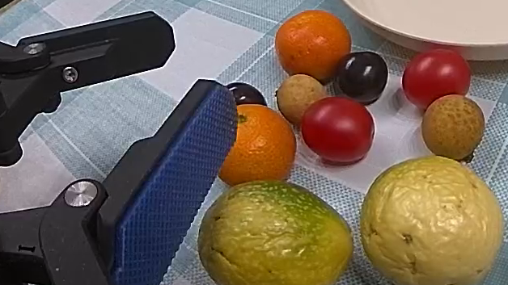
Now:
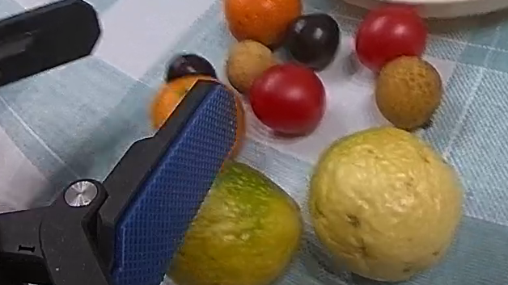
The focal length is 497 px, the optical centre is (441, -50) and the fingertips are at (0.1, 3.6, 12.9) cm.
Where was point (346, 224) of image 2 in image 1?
[400, 241]
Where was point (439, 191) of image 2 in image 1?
[486, 214]
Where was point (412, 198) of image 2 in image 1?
[461, 219]
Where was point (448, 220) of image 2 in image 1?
[492, 242]
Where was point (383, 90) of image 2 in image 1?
[430, 124]
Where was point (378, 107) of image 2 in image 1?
[424, 141]
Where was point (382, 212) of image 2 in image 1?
[434, 230]
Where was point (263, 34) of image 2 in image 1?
[314, 69]
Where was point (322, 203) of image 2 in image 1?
[376, 223]
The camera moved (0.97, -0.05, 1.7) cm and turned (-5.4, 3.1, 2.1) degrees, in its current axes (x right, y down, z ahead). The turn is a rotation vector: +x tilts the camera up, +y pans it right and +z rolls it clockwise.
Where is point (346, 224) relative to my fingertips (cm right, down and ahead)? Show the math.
Match in image 1: (400, 241)
Lens distortion: too large to triangulate
Estimated depth ~ 12.4 cm
Right of the camera ~ -2.7 cm
Down from the camera ~ 7.8 cm
Offset = (right, down, depth) - fingertips = (-2.7, 7.8, 12.4) - (0.1, 3.6, 12.9) = (-2.8, 4.2, -0.5) cm
Is that point where the fingertips would close? no
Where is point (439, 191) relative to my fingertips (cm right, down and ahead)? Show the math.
Match in image 1: (486, 214)
Lens distortion: too large to triangulate
Estimated depth ~ 13.6 cm
Right of the camera ~ -0.1 cm
Down from the camera ~ 7.2 cm
Offset = (right, down, depth) - fingertips = (-0.1, 7.2, 13.6) - (0.1, 3.6, 12.9) = (-0.2, 3.6, 0.7) cm
Is that point where the fingertips would close? no
